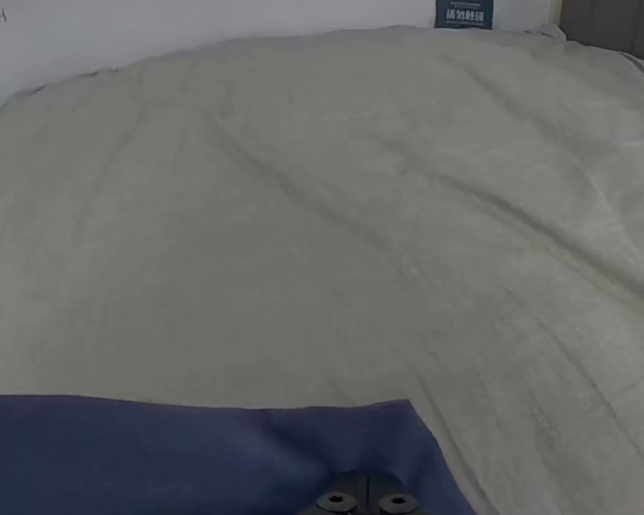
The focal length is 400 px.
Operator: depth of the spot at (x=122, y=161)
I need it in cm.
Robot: 31.7 centimetres
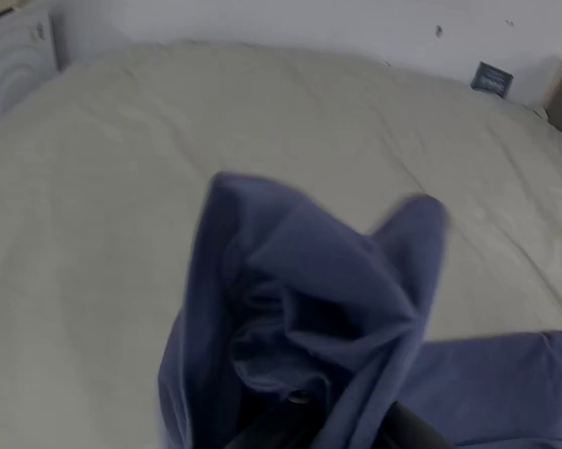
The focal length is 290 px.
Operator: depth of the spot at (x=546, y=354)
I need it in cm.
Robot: 19.2 centimetres
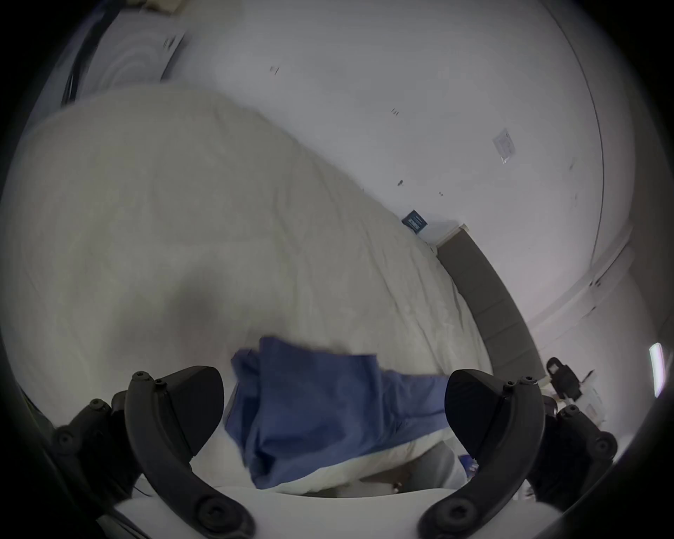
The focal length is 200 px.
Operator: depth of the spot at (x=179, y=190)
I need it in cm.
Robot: 23.6 centimetres
